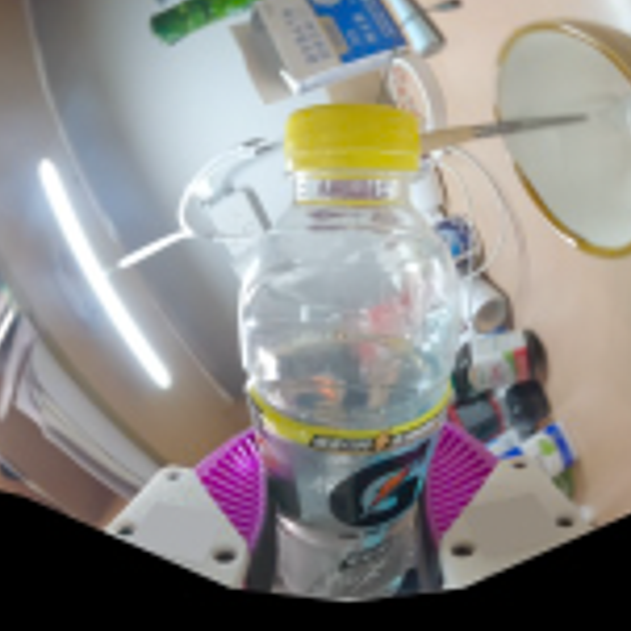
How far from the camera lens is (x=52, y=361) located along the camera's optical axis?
0.30m

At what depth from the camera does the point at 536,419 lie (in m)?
0.38

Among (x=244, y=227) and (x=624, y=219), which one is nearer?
(x=624, y=219)

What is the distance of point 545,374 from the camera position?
35.8cm

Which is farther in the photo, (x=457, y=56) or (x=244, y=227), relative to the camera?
(x=244, y=227)

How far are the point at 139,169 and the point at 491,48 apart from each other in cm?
59.4

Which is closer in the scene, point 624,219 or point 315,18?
point 624,219

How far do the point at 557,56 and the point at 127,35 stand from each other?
677mm

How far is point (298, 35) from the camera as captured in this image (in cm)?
29.5

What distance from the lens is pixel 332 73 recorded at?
31.4 cm

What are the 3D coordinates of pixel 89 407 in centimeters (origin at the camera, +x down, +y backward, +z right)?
(10.8, -33.5, -24.9)

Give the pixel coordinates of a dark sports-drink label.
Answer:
[369, 486]

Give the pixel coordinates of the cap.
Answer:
[353,135]

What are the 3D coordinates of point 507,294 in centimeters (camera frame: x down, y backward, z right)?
(-2.0, -38.2, 22.2)

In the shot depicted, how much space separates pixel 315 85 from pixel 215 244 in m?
0.38

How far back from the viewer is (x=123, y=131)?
52.8 cm

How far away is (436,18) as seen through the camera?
222 mm

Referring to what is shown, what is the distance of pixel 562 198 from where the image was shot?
0.431ft

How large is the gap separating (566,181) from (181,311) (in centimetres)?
69.3
